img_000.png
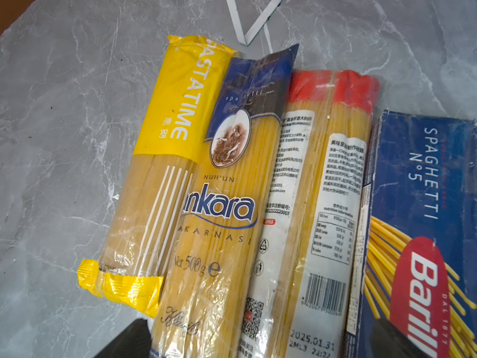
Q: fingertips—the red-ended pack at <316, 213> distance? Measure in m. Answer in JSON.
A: {"estimate_m": 0.095}
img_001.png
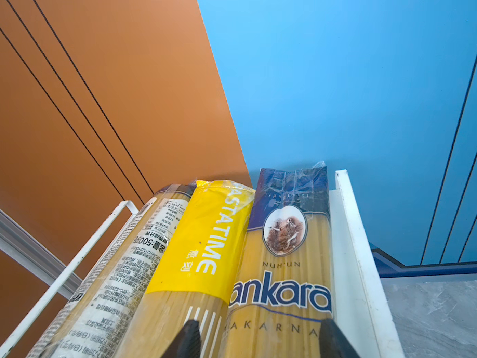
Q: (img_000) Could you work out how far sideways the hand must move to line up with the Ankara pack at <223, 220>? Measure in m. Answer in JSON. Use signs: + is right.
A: {"right_m": -0.028}
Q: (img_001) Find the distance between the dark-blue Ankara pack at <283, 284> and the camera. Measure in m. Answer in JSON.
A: {"estimate_m": 0.159}
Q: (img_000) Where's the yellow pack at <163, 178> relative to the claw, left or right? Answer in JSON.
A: {"estimate": "left"}
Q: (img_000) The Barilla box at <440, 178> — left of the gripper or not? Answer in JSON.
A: {"estimate": false}
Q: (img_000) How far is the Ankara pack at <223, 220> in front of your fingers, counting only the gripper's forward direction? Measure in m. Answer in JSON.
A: {"estimate_m": 0.088}
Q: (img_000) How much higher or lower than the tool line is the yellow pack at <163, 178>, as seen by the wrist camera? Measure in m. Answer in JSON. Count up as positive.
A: {"up_m": 0.011}
